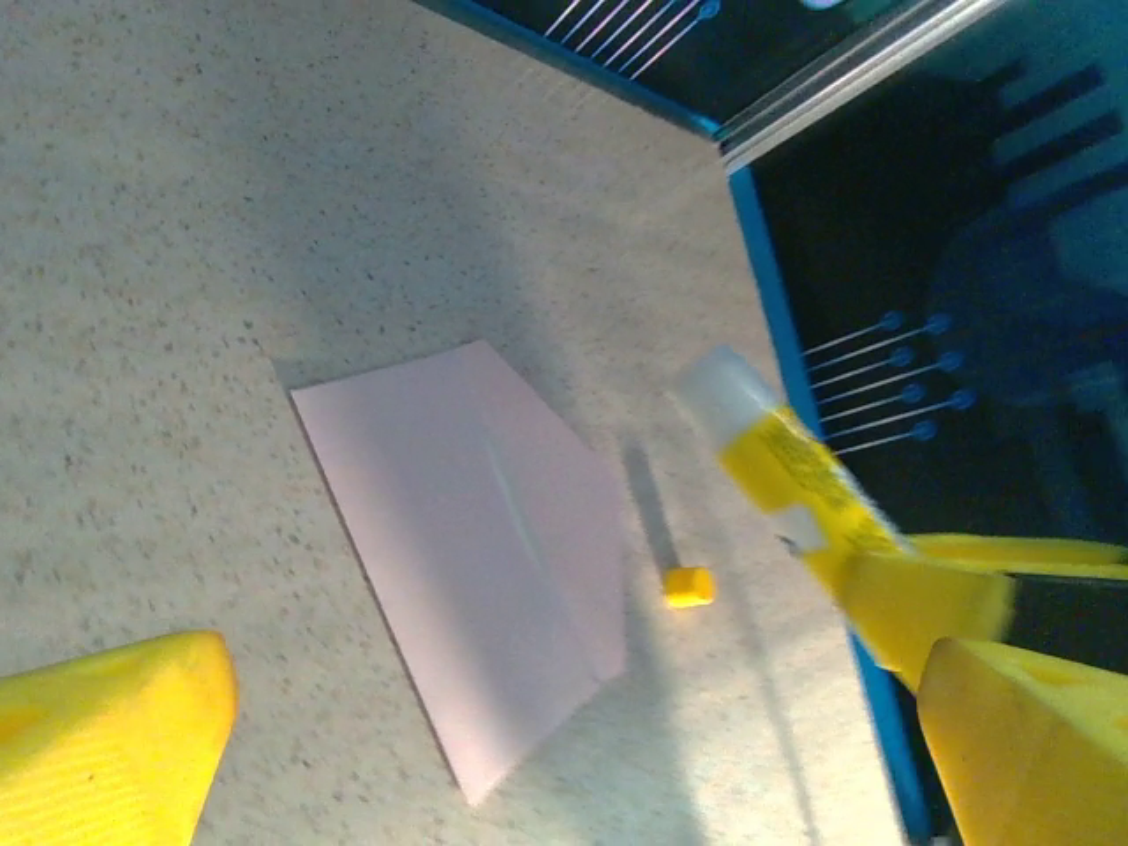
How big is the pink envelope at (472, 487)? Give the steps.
True span ≈ 21.8 cm
Opposite edges: (418, 362), (571, 713)
Span in the image = √((571 − 418)² + (713 − 362)²) = 383 px
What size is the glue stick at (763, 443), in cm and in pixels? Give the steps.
True span ≈ 6.5 cm
Opposite edges: (696, 363), (855, 553)
Span in the image = √((855 − 696)² + (553 − 363)²) = 248 px
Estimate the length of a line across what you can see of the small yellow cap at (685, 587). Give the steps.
True span ≈ 3.4 cm
Opposite edges: (663, 587), (714, 587)
Span in the image = 714 − 663 = 51 px
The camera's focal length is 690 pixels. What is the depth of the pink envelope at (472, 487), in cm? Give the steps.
Depth = focal length × true span / span in the image = 690 × 21.8 / 383 = 39.3 cm
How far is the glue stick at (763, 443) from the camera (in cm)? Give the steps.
Depth = focal length × true span / span in the image = 690 × 6.5 / 248 = 18.1 cm
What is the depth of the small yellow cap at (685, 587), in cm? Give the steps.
Depth = focal length × true span / span in the image = 690 × 3.4 / 51 = 46.0 cm
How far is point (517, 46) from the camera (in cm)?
55.1
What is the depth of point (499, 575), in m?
0.386
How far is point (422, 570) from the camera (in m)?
0.354
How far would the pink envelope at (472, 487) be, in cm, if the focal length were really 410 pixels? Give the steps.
Depth = focal length × true span / span in the image = 410 × 21.8 / 383 = 23.3 cm
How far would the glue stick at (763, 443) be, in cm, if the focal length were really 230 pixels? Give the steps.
Depth = focal length × true span / span in the image = 230 × 6.5 / 248 = 6.0 cm
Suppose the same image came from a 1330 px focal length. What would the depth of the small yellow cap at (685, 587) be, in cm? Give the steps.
Depth = focal length × true span / span in the image = 1330 × 3.4 / 51 = 88.7 cm
